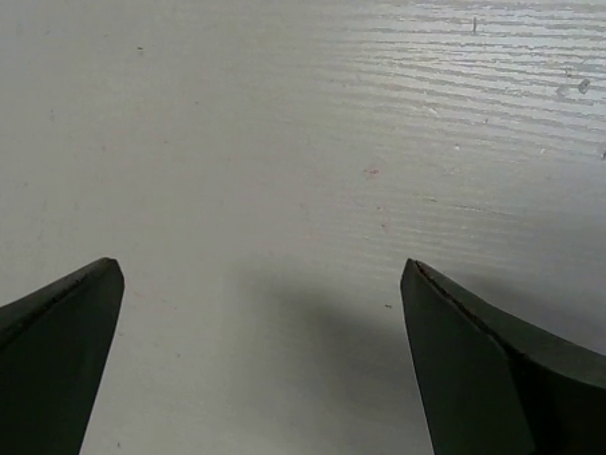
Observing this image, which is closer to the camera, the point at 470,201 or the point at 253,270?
the point at 470,201

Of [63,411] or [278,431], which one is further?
[278,431]

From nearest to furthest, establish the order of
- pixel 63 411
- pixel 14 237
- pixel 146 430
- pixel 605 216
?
pixel 63 411, pixel 605 216, pixel 146 430, pixel 14 237

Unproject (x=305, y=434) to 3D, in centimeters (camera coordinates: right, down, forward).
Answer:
(0.1, 8.9, 22.8)

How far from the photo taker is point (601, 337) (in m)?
0.174

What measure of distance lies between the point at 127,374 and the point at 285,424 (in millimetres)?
93

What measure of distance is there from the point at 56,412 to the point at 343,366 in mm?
130

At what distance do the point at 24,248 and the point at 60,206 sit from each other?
41 mm

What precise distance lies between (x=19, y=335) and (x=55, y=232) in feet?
0.693

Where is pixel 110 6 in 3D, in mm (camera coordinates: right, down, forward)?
(-94, -108, 249)

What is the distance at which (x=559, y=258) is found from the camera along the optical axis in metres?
0.177

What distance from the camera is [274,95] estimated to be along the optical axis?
216 millimetres

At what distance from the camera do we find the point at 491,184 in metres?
0.184

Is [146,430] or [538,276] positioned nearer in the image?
[538,276]

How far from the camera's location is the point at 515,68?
0.578ft

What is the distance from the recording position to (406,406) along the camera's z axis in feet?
0.677

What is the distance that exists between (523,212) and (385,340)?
0.071 metres

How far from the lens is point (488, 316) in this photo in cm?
10.3

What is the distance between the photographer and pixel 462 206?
0.189 meters

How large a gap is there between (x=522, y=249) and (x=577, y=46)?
0.068 meters

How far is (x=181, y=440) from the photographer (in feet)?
0.851

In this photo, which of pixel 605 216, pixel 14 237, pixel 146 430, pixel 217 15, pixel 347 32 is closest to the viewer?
pixel 605 216

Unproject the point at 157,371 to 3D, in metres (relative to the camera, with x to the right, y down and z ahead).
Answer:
(-0.073, 0.072, 0.261)
